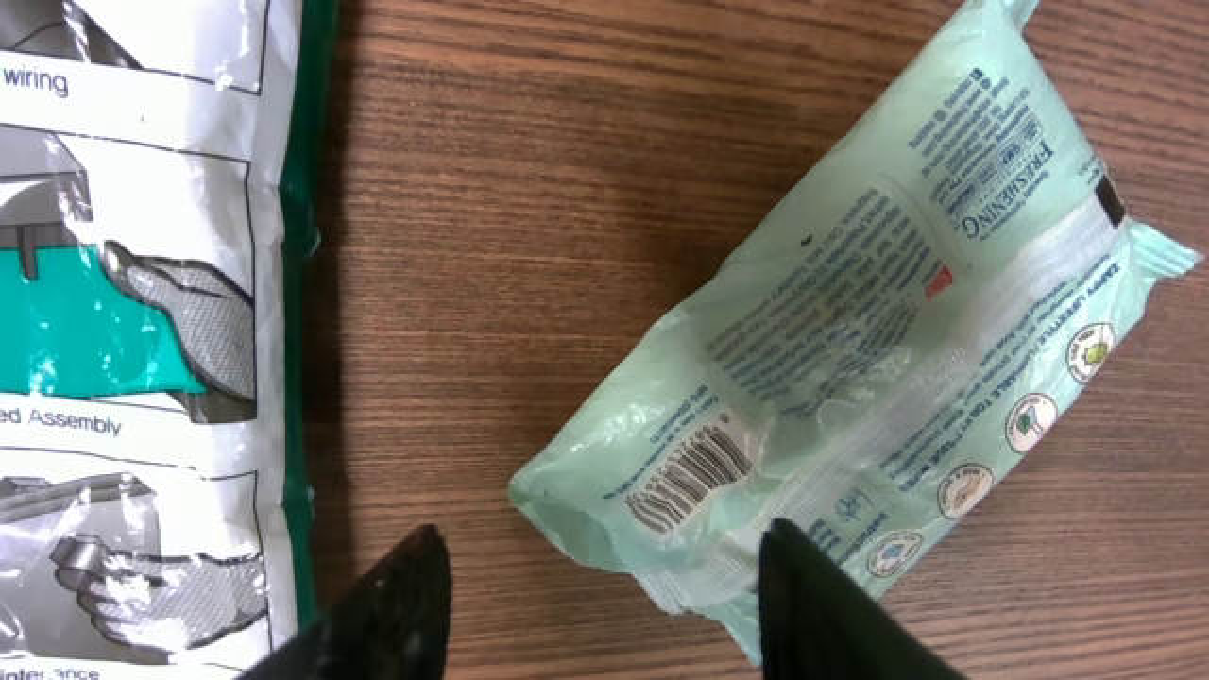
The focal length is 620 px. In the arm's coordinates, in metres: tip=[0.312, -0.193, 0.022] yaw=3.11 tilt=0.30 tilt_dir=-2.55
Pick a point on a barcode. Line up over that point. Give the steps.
Barcode: pixel (707, 465)
Spot straight below the gripper: (579, 504)
Offset right in the image ≈ 0.023 m
Offset up in the image ≈ 0.006 m
Image right, in the arm's axes = (cos(yaw), sin(yaw)) = (cos(3.11), sin(3.11)) = (-1.000, 0.032)
Image up, in the arm's axes = (-sin(yaw), cos(yaw)) = (-0.032, -1.000)
Move = offset right × image right + offset up × image up = 0.023 × (-1.000, 0.032) + 0.006 × (-0.032, -1.000) = (-0.023, -0.005) m
New position = tip + move = (0.312, -0.193) + (-0.023, -0.005) = (0.289, -0.198) m
Distance to move = √((-0.023)² + (-0.005)²) = 0.024 m
Lined up before the move (within 0.02 m)? 0.024 ≥ 0.02, so no
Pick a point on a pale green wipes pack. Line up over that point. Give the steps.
Pale green wipes pack: pixel (841, 390)
Spot straight below the gripper: (579, 504)
Offset right in the image ≈ 0.048 m
Offset up in the image ≈ 0.020 m
Image right, in the arm's axes = (cos(yaw), sin(yaw)) = (cos(3.11), sin(3.11)) = (-1.000, 0.032)
Image up, in the arm's axes = (-sin(yaw), cos(yaw)) = (-0.032, -1.000)
Move = offset right × image right + offset up × image up = 0.048 × (-1.000, 0.032) + 0.020 × (-0.032, -1.000) = (-0.049, -0.018) m
New position = tip + move = (0.312, -0.193) + (-0.049, -0.018) = (0.263, -0.211) m
Distance to move = √((-0.049)² + (-0.018)²) = 0.052 m
Lined up before the move (within 0.02 m)? 0.052 ≥ 0.02, so no
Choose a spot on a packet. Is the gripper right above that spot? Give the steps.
Packet: pixel (157, 223)
Spot straight below the gripper: (579, 504)
Offset right in the image ≈ -0.060 m
Offset up in the image ≈ 0.050 m
Image right, in the arm's axes = (cos(yaw), sin(yaw)) = (cos(3.11), sin(3.11)) = (-1.000, 0.032)
Image up, in the arm's axes = (-sin(yaw), cos(yaw)) = (-0.032, -1.000)
Move = offset right × image right + offset up × image up = -0.060 × (-1.000, 0.032) + 0.050 × (-0.032, -1.000) = (0.058, -0.052) m
New position = tip + move = (0.312, -0.193) + (0.058, -0.052) = (0.370, -0.245) m
Distance to move = √(0.058² + (-0.052)²) = 0.078 m
Lined up (within 0.02 m)? 0.078 ≥ 0.02, so no
